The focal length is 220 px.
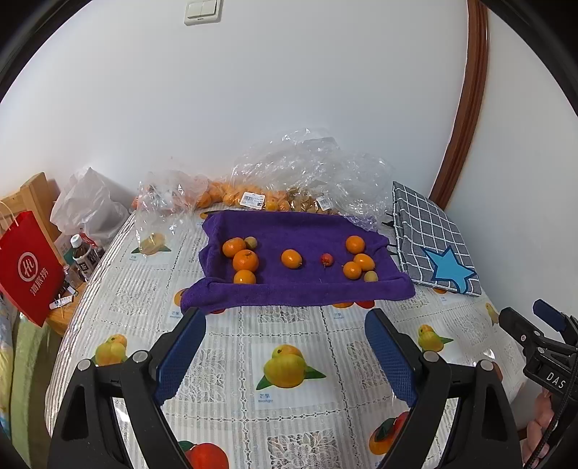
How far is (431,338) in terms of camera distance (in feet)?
0.977

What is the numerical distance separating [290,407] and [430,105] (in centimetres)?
81.5

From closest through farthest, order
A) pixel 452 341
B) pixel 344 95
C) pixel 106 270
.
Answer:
pixel 452 341
pixel 106 270
pixel 344 95

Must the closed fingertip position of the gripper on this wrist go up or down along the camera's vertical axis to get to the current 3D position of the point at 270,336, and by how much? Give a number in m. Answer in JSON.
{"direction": "down", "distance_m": 0.084}

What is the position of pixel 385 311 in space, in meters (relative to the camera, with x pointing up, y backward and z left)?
(-0.105, -0.341, -0.172)

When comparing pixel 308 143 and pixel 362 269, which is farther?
pixel 308 143

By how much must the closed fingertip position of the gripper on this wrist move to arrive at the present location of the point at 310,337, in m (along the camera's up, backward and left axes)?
(-0.089, -0.163, -0.035)

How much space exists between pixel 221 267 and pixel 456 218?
756 millimetres

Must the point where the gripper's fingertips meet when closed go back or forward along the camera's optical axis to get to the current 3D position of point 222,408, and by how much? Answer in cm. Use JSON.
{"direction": "forward", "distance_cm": 6.9}

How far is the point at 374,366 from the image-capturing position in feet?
0.853

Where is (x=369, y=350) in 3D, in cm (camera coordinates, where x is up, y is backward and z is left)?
(-14.6, -28.2, -12.1)

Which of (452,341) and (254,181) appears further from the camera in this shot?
(254,181)

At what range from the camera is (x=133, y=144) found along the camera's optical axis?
47.3 cm

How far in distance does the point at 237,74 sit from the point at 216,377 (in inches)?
24.14

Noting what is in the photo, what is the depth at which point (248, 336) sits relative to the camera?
0.931ft

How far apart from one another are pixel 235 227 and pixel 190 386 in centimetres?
31.6

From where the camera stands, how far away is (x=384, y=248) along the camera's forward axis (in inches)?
16.52

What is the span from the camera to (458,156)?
1.738 feet

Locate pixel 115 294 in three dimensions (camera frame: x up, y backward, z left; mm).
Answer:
(-76, -288, 288)

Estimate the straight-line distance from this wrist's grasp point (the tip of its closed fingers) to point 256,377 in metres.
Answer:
0.165

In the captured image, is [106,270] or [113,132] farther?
[113,132]

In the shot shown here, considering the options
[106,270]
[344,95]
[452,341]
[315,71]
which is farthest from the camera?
[344,95]

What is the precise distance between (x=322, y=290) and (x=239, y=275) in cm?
12.6

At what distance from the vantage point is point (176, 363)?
0.241ft

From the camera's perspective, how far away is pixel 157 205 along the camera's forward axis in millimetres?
415

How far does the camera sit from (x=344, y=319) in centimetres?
32.4

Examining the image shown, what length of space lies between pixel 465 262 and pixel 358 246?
1.032 feet
